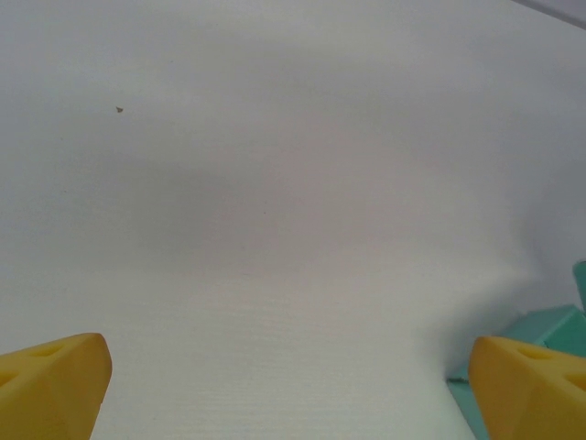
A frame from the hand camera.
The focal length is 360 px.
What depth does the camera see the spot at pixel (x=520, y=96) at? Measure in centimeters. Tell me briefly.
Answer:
Roughly 38.8 cm from the viewpoint.
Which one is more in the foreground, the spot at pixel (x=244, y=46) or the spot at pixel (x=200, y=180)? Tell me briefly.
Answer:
The spot at pixel (x=200, y=180).
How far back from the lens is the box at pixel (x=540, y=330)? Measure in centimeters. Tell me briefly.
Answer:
25.0 cm, roughly.
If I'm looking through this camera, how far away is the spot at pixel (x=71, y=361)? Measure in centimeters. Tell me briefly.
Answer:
Looks like 7.8 cm.
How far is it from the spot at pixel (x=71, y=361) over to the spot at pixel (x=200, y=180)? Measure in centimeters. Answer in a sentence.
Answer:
I'd say 17.9 cm.
